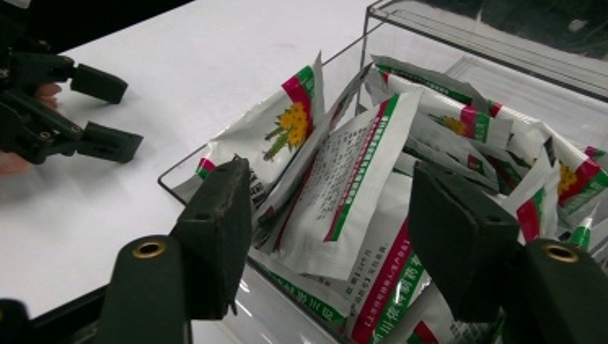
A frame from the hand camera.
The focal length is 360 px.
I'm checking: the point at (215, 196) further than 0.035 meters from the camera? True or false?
true
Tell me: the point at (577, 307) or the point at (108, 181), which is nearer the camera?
Between the point at (577, 307) and the point at (108, 181), the lens is nearest to the point at (577, 307).
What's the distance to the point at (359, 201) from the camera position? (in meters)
Looking through the camera, the point at (359, 201) is about 0.118 meters away.
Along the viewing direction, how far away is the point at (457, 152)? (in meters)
The estimated depth of the point at (457, 152) from the camera is 0.168 meters.
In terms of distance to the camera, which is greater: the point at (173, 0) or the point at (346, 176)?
Out of the point at (173, 0) and the point at (346, 176), the one further from the camera is the point at (173, 0).
